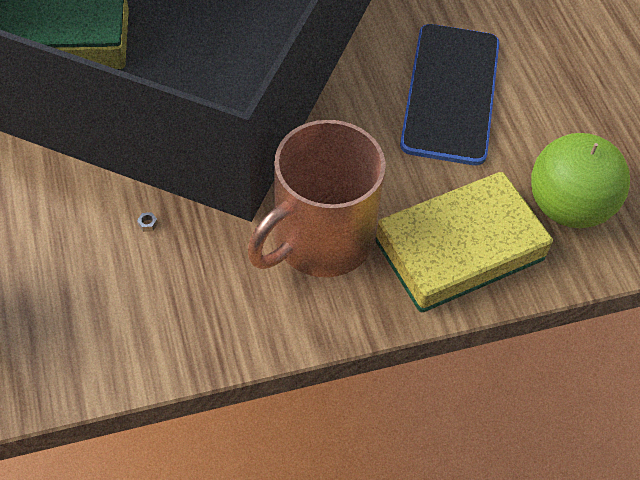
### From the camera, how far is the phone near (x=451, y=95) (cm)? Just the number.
79.9

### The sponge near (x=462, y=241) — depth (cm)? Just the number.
69.7

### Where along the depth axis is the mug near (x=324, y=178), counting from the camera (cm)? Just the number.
72.7

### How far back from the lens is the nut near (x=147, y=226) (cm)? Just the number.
71.8

